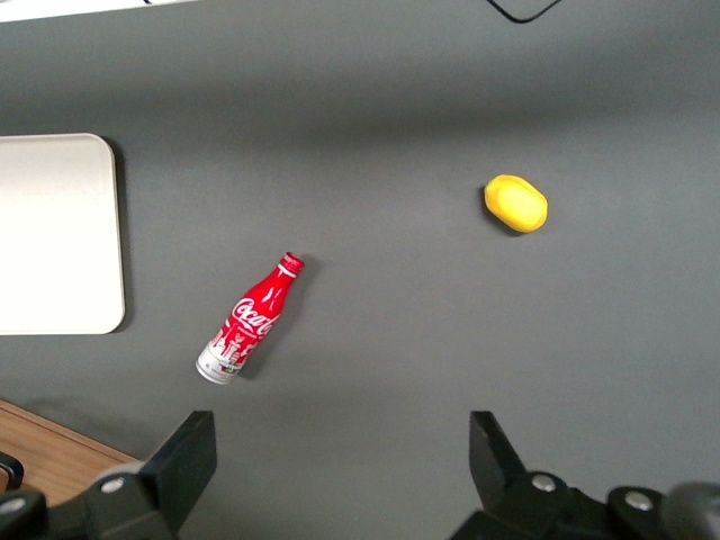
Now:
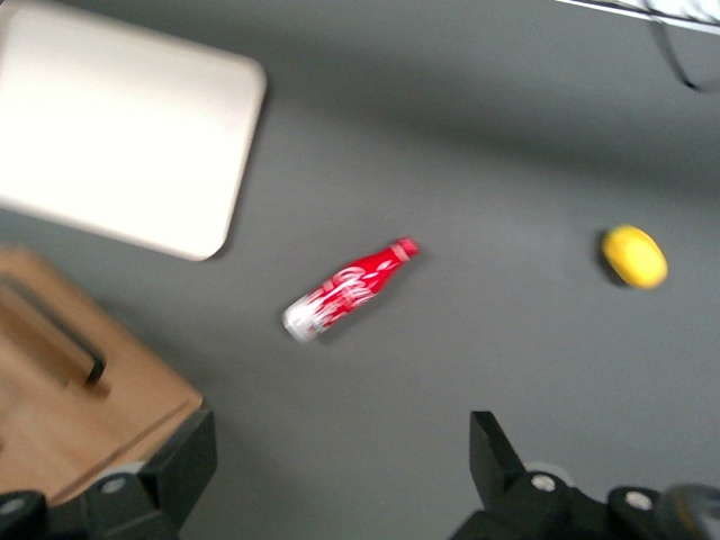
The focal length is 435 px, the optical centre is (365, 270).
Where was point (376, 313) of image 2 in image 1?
[290, 334]
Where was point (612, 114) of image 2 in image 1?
[449, 71]
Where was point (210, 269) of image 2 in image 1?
[121, 341]
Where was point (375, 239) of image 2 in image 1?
[263, 263]
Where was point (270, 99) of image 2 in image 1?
[123, 164]
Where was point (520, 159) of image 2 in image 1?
[375, 142]
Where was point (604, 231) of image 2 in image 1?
[480, 186]
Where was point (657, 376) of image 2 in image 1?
[581, 311]
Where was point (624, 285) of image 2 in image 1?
[517, 233]
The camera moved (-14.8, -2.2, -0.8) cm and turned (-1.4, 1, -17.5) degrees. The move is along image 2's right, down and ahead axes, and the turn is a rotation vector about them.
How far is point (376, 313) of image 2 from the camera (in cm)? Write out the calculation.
In image 1: (290, 334)
Lens distortion: small
Corrected for the turn = (290, 334) rotated by (1.4, -1, 17.5) degrees = (268, 297)
Shift in x = 268 − 376 = -108 px
Pixels from centre = 268 − 365 = -97 px
Depth = (focal length × move right − pixels from centre × move ahead) ÷ shift = (435 × (-14.8) − (-97) × (-0.8)) ÷ (-108) = (-6438 − 77.6) ÷ (-108) = -6515.6 ÷ (-108) = 60.3 cm
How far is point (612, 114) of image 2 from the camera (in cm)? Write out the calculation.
In image 1: (449, 71)
Lens distortion: small
Corrected for the turn = (449, 71) rotated by (1.4, -1, 17.5) degrees = (500, 93)
Shift in x = 500 − 612 = -112 px
Pixels from centre = 500 − 365 = 135 px
Depth = (focal length × move right − pixels from centre × move ahead) ÷ shift = (435 × (-14.8) − 135 × (-0.8)) ÷ (-112) = (-6438 − (-108)) ÷ (-112) = -6330 ÷ (-112) = 56.5 cm
